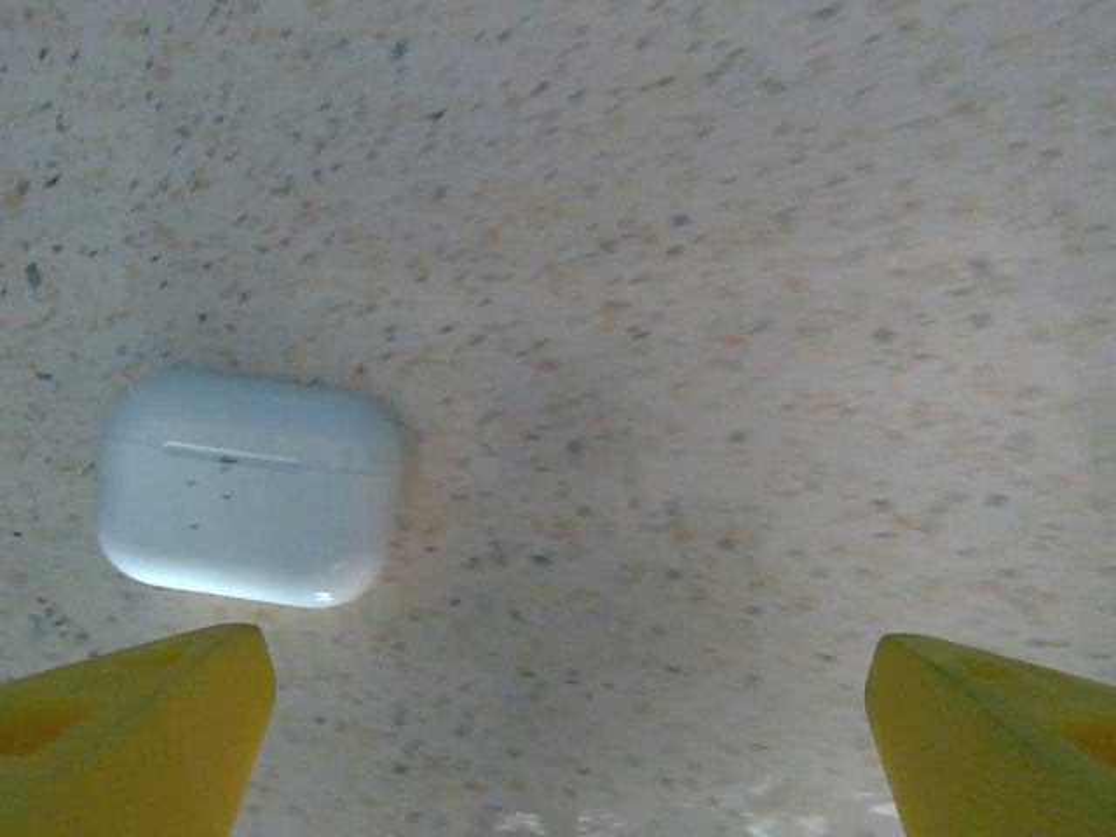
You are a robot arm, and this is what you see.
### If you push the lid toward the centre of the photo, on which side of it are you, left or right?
left

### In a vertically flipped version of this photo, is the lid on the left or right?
left

